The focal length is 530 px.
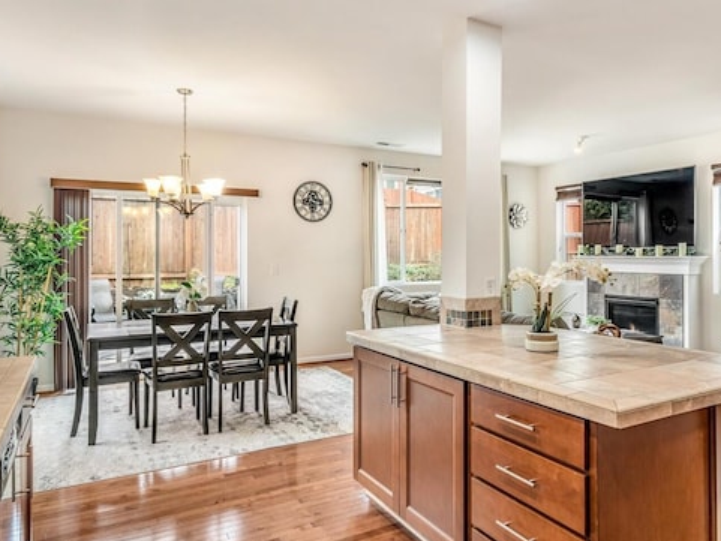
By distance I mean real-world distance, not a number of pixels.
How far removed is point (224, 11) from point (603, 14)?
2.20 m

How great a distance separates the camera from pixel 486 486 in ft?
6.24

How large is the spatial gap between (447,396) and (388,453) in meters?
0.59

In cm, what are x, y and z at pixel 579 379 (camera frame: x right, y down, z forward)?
(72, 36, 170)

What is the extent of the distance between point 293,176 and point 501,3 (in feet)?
13.1

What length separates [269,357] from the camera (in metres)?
4.30

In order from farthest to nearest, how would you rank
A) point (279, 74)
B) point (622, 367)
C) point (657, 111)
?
point (657, 111) > point (279, 74) > point (622, 367)

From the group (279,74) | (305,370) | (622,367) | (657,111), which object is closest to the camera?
(622,367)

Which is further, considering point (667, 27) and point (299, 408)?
point (299, 408)

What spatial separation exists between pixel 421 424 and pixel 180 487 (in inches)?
64.8

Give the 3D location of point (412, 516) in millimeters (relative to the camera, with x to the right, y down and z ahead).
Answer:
(235, 1087, 2316)

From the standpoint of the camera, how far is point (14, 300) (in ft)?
16.9

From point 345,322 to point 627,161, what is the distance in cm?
432

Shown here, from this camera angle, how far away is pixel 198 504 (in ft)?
9.44

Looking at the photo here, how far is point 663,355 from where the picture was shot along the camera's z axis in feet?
6.76

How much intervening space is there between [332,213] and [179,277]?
2.00 m

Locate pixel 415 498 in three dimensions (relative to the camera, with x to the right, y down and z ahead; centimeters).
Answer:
(25, 100, 230)

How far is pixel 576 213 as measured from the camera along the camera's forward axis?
774 cm

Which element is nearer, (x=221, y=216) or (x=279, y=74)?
(x=279, y=74)

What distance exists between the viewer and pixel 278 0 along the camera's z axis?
116 inches

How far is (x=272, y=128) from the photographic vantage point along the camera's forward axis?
19.3 ft

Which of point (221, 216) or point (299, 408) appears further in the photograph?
point (221, 216)

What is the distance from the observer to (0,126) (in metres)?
5.24
